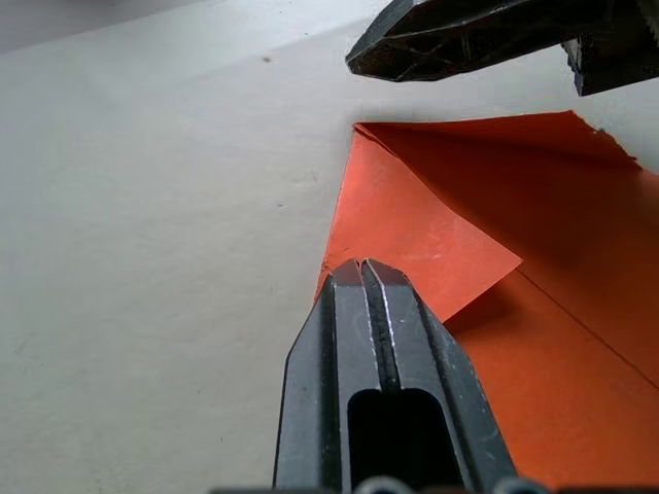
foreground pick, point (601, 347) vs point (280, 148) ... Point (601, 347).
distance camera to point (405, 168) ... 131mm.
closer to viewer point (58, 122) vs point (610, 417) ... Point (610, 417).
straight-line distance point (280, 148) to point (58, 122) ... 79mm.
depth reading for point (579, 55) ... 120mm.
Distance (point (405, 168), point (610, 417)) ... 85mm.
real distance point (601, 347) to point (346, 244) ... 70mm.
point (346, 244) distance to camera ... 116mm.
